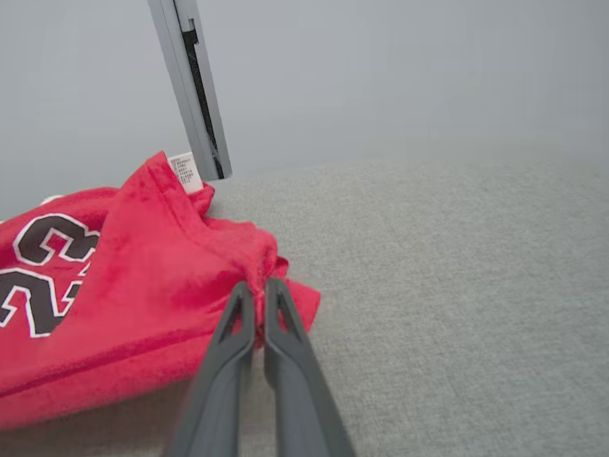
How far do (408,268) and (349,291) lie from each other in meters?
0.042

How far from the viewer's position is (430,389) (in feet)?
0.498

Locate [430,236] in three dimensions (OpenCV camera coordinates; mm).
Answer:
(85, 6, 246)

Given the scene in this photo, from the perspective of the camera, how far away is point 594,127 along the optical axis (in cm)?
73.1

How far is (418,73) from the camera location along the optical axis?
62.7cm

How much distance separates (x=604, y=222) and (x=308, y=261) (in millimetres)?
206

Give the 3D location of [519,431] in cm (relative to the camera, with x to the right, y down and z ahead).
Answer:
(8.6, 8.1, 13.9)

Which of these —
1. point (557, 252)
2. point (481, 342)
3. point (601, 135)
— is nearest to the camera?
point (481, 342)

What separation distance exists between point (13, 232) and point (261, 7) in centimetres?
49.4

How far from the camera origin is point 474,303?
19.4 cm

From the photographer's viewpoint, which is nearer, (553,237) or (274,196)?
(553,237)

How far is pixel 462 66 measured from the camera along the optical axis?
2.071 ft

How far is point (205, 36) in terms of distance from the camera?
54.5 centimetres

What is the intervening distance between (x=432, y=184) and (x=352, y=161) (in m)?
0.099

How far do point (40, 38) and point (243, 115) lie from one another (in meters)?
0.338

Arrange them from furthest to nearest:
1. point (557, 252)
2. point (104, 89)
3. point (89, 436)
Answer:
1. point (104, 89)
2. point (557, 252)
3. point (89, 436)

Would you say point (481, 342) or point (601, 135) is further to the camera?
point (601, 135)

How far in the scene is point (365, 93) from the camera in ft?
2.072

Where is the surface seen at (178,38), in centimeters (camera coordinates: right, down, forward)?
(-20.0, -30.2, 53.9)

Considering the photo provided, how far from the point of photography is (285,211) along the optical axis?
28.6cm

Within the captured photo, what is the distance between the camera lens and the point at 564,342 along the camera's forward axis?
17.4 cm

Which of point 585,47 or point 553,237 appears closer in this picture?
point 553,237

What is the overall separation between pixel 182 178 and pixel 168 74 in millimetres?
381
